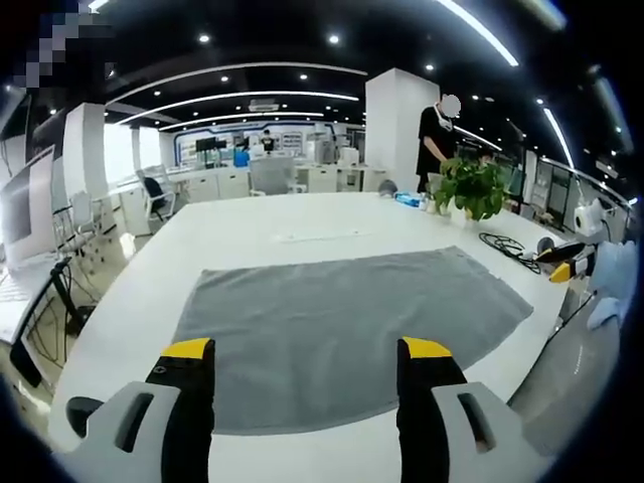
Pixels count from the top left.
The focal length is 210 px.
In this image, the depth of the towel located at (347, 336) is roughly 28.5 cm.
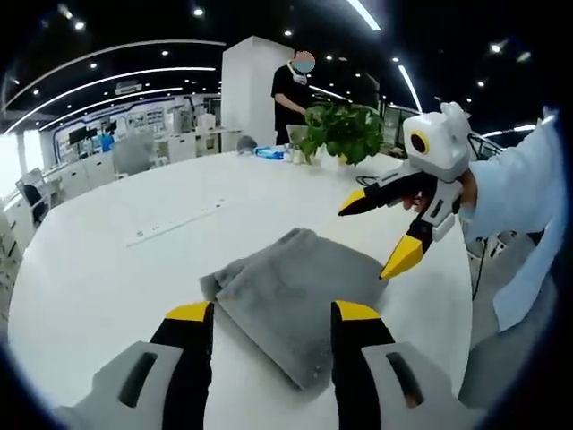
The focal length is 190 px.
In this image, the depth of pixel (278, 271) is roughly 21.4 cm.
